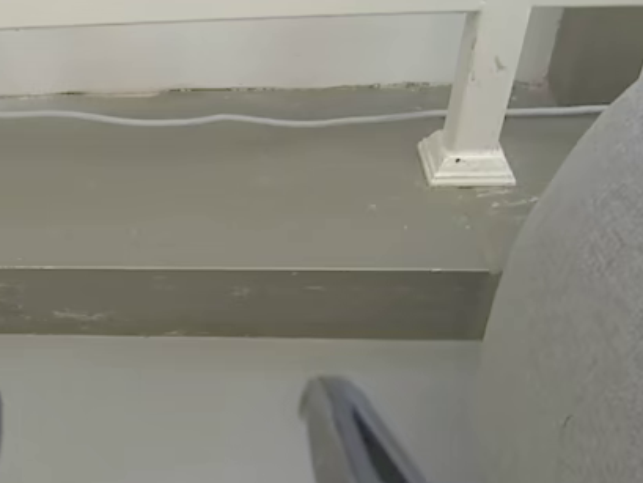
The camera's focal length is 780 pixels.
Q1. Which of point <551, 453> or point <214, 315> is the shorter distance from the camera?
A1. point <551, 453>

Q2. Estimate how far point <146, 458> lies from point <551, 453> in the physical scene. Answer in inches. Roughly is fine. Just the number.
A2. 12

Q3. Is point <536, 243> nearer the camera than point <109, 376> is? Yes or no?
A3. yes

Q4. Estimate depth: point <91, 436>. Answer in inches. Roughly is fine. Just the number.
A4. 22

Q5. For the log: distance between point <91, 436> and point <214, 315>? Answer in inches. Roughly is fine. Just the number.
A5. 6

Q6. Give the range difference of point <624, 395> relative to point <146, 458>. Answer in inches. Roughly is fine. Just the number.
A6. -10

